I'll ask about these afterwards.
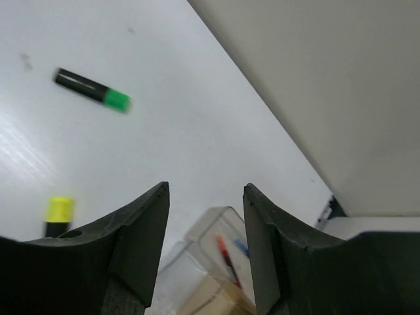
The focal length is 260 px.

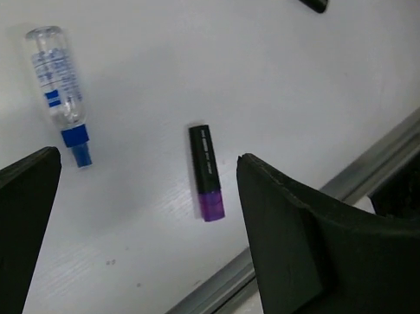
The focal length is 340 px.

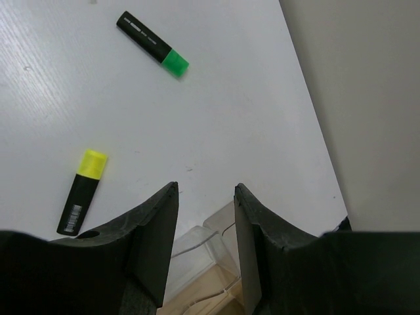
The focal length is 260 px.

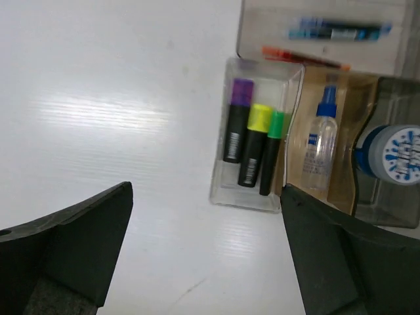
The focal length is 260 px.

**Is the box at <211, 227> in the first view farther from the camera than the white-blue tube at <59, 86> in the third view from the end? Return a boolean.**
True

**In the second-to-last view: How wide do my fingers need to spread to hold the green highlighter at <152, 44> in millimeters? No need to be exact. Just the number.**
25

